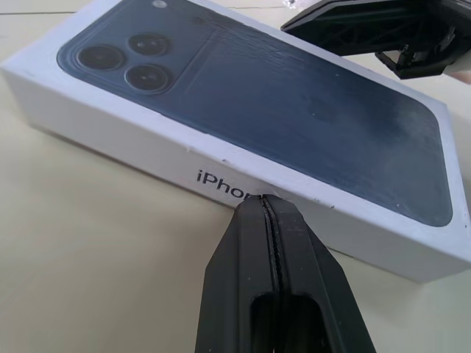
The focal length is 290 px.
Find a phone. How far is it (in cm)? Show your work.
Position in the image: (174, 56)
Endpoints: (94, 23), (446, 173)
Apparent span = sqrt((446 - 94)**2 + (173 - 23)**2) = 383 px
Actual span ~ 15.2 cm
Distance = focal length * actual span / apparent span = 290 * 15.2 / 383 = 11.5 cm
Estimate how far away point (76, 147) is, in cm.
11.6
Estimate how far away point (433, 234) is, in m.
0.095
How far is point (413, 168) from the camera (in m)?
0.112
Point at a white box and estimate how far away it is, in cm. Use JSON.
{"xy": [413, 235], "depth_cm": 9.4}
